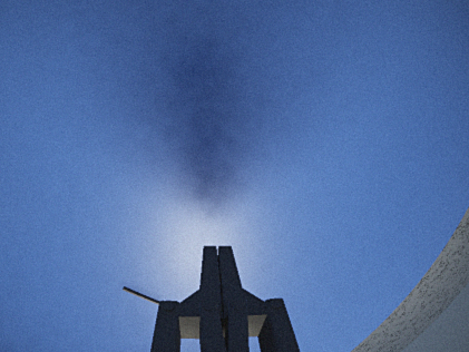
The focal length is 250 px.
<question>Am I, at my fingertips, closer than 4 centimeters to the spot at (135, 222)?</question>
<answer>Nope</answer>
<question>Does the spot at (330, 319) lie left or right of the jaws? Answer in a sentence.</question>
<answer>Compared with the jaws, the spot at (330, 319) is off to the right.</answer>
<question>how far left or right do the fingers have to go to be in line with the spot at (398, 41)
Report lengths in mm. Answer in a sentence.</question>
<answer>The left-right offset of the spot at (398, 41) with respect to the end effector is 106 millimeters to the right.</answer>
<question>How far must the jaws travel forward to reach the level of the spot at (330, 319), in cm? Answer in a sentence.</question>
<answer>To be level with the spot at (330, 319), the gripper must still advance 2.4 centimeters.</answer>
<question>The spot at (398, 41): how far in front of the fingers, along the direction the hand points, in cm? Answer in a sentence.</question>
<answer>Measured along the approach axis, the fingertips are short of the spot at (398, 41) by 3.5 centimeters.</answer>
